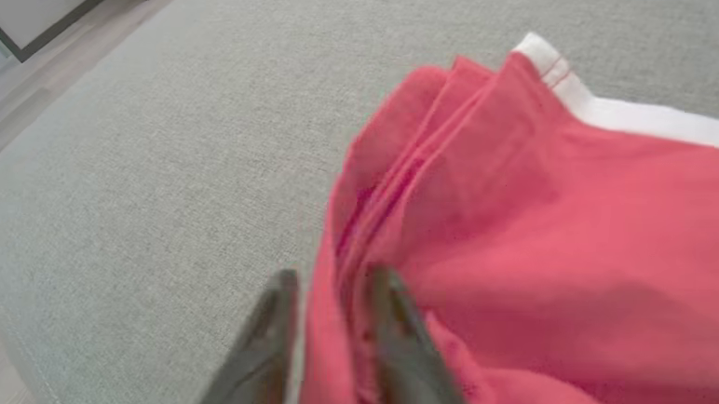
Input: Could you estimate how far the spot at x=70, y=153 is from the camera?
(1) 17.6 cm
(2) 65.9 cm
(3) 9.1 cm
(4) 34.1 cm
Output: 4
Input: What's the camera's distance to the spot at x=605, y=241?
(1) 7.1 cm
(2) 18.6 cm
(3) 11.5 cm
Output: 3
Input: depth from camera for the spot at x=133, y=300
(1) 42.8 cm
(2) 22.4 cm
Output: 2
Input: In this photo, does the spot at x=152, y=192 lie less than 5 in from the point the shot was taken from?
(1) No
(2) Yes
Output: 1
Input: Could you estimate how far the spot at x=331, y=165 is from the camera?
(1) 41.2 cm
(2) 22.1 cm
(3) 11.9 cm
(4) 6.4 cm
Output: 2
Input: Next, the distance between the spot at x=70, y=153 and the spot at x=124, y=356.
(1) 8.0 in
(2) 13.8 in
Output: 1
